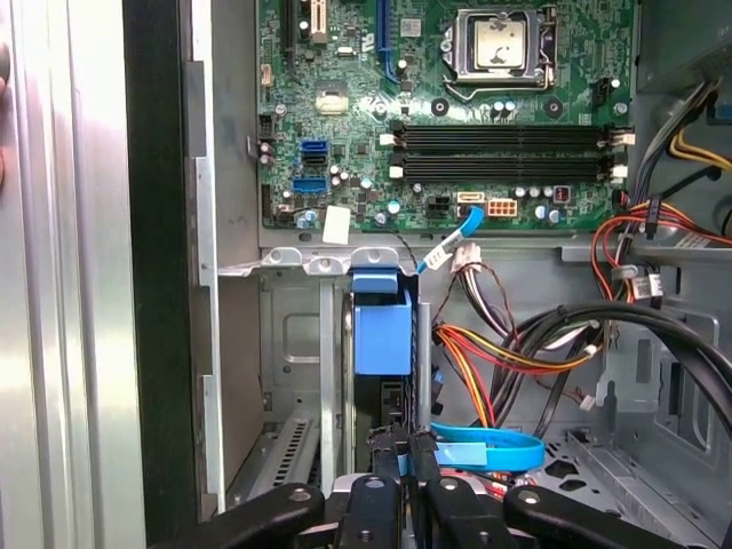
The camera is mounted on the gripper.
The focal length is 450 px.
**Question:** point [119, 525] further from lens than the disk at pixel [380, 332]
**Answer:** yes

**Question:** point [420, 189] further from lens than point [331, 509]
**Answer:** yes

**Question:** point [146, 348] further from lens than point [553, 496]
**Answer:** yes

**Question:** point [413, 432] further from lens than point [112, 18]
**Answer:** no

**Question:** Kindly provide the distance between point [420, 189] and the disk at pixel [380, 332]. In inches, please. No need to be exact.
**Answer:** I get 6 inches.

